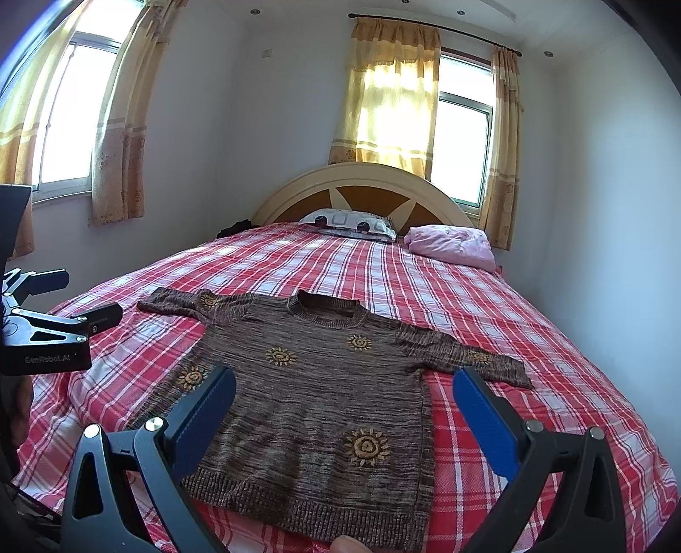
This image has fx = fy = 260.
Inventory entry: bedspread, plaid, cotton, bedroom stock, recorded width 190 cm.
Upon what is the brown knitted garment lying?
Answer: On the bed
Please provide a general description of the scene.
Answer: The photo shows a bright bedroom with white walls, two curtained windows and a large bed with a curved headboard. A brown knitted garment is spread out on the plaid bed covering, with pillows near the head of the bed. Dark gripper jaws with blue pads extend into the foreground, and another mechanical device is visible at the left edge.
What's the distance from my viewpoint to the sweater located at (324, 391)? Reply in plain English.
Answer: In camera coordinates, the sweater located at (324, 391) has a depth of 0.36 m.
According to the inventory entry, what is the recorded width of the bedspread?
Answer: 190 cm
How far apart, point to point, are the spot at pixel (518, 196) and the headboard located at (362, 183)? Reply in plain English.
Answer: The segment joining the spot at pixel (518, 196) and the headboard located at (362, 183) has a length of 1.29 m.
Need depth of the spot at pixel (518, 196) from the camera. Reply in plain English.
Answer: The depth at the spot at pixel (518, 196) is 1.67 m.
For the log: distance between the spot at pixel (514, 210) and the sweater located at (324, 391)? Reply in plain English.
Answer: The sweater located at (324, 391) lies at a distance from the spot at pixel (514, 210) of about 2.03 m.
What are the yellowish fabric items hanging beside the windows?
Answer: Curtains
